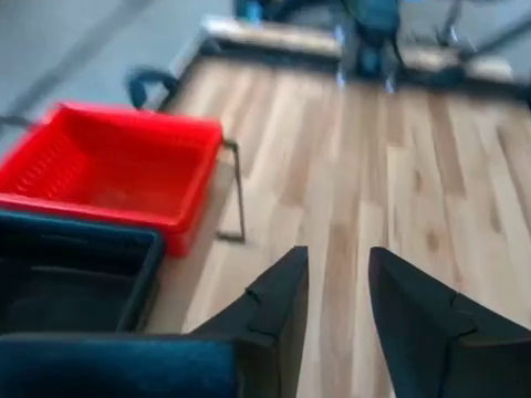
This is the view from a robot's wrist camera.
How far in front of the tool tip does the black basket at [55, 274] sit along the gripper's pointing direction, ignoring sideways offset in millimeters? -> Roughly 157 millimeters.
Quick one: fingertip distance to the red basket at [108, 165] in millimeters? -> Roughly 340 millimeters.
What left-right shift would put the TCP in line with the black basket at [55, 274] in millimeters? -> 222 millimeters left.
